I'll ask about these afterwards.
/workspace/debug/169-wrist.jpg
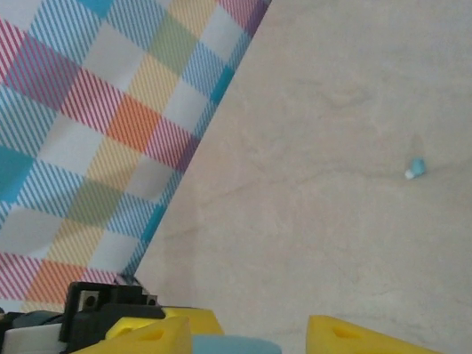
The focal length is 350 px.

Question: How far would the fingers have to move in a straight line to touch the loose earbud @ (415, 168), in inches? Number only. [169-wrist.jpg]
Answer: 15.5

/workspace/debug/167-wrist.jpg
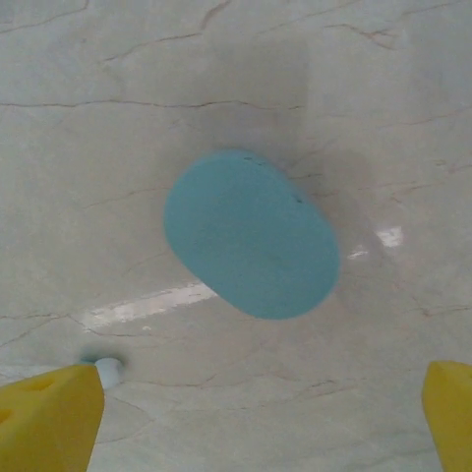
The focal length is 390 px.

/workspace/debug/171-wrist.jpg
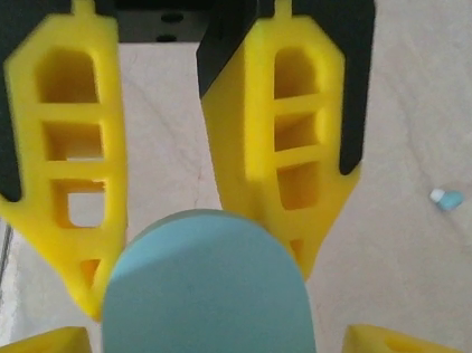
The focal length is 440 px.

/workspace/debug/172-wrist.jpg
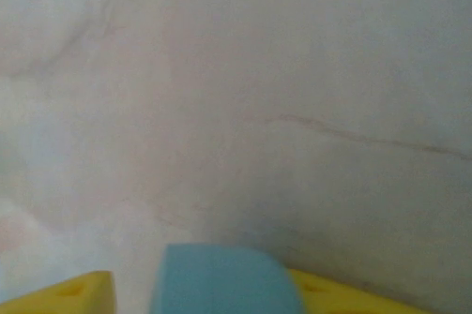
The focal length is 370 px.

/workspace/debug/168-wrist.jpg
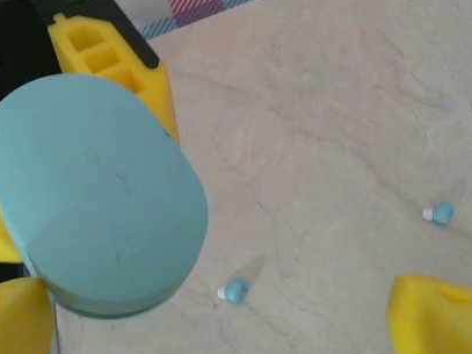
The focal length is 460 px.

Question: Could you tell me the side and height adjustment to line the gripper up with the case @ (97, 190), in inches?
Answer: left 1.0 / up 0.7

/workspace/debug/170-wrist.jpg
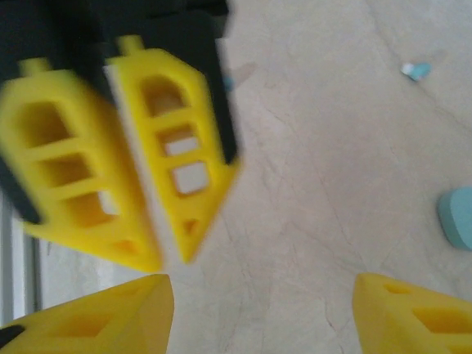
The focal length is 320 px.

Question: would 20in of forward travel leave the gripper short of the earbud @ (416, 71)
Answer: No.

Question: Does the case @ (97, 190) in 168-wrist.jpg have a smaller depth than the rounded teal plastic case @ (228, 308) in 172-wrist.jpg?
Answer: No.

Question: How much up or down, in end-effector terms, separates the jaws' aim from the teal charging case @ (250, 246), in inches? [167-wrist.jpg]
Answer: up 0.8

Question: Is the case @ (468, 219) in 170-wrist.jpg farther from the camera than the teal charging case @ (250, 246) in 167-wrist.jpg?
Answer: Yes.

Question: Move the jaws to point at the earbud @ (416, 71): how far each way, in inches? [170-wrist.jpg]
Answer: right 6.3 / up 0.7

